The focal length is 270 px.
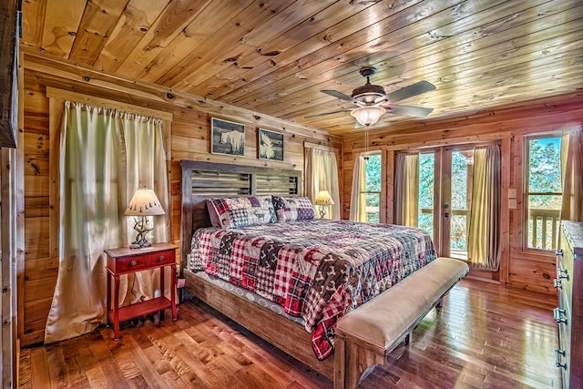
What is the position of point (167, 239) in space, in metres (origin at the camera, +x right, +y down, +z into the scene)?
(-1.37, 0.49, 2.97)

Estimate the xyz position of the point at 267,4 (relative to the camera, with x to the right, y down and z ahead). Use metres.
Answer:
(-0.15, -1.17, 1.65)

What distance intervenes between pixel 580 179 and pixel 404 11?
10.4ft

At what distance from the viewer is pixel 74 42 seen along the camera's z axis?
6.89ft

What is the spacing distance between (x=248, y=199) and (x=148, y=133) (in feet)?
4.30

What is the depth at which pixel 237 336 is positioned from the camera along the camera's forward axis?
7.71ft

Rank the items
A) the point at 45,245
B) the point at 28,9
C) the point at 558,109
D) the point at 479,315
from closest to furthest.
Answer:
the point at 28,9 → the point at 45,245 → the point at 479,315 → the point at 558,109

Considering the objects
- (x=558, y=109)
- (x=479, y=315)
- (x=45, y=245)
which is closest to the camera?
(x=45, y=245)

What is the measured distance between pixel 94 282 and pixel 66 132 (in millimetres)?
1364

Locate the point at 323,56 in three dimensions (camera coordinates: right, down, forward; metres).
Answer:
(0.28, -1.17, 2.29)

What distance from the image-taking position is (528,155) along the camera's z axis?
3.57 meters

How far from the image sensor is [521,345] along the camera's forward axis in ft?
7.22

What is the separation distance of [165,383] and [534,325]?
3.21 m

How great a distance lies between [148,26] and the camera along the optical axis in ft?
6.26

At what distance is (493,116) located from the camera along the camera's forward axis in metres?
3.75

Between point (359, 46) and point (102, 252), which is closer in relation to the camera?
point (359, 46)

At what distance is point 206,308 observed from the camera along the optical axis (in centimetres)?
291

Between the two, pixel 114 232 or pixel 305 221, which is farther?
pixel 305 221

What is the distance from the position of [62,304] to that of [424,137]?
496cm

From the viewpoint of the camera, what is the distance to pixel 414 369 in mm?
1935

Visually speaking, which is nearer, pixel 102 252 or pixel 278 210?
pixel 102 252

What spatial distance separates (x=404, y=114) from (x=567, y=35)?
1.21 m

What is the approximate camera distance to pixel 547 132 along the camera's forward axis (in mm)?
3375
